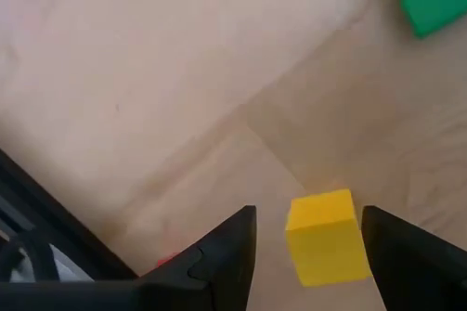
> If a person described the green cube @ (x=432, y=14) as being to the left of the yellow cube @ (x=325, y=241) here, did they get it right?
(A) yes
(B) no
B
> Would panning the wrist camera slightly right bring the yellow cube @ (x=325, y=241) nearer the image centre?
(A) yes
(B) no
A
